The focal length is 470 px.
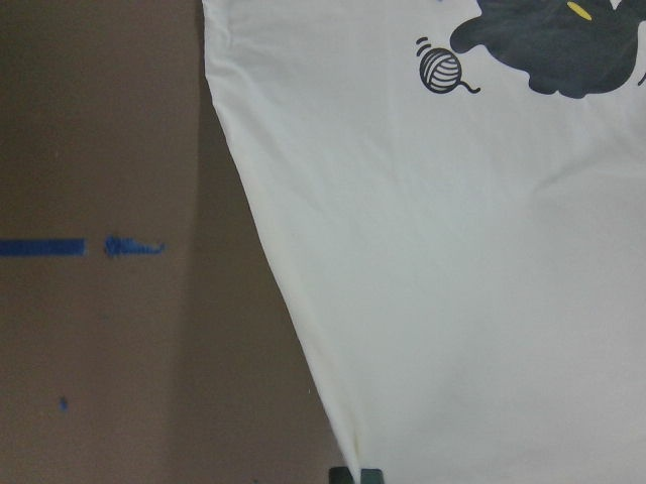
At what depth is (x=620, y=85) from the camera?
0.328m

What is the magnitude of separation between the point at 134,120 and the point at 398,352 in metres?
0.218

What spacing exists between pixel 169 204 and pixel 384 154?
14.0cm

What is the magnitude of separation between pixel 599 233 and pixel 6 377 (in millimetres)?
396

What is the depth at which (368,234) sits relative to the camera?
303 millimetres

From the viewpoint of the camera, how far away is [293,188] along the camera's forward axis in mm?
296

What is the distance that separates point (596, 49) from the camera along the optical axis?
1.065 ft

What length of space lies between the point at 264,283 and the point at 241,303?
1.9cm

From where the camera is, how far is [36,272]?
28.4cm

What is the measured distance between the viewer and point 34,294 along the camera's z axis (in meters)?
0.285

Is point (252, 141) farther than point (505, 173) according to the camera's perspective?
No

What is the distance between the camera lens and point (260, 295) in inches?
12.03

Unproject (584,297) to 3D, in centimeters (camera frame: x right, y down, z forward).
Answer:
(17.9, 3.7, 32.2)

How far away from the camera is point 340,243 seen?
11.86 inches

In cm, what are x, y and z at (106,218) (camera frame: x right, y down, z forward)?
(-13.3, -1.6, 28.8)

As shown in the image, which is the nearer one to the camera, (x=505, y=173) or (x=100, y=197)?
(x=100, y=197)

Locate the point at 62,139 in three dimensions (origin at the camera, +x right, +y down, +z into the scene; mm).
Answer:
(-156, -63, 280)

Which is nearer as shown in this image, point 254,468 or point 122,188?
point 122,188

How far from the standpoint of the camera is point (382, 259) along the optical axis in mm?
303

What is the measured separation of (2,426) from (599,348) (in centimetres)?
38.9

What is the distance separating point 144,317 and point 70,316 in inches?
1.73
